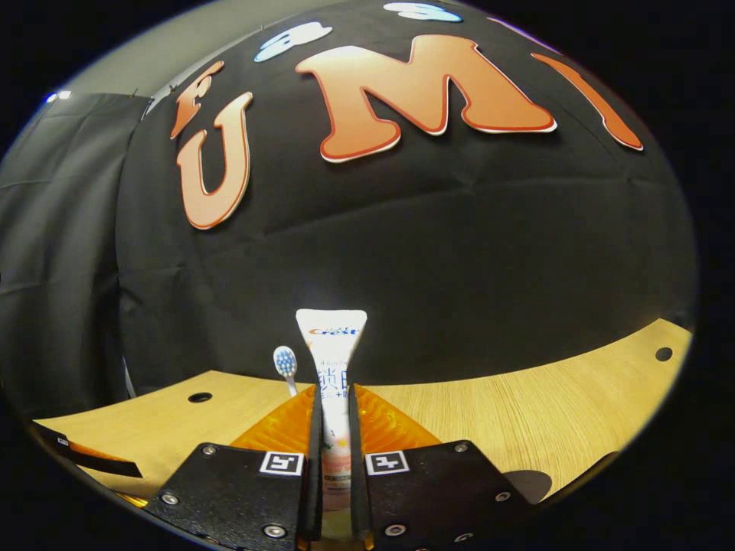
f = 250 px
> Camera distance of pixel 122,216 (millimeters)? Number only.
538
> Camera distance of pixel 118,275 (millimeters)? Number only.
536
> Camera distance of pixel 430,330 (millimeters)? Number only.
382
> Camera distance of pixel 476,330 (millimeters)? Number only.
360
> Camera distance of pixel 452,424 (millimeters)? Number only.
271
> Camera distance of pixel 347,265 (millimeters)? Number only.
399
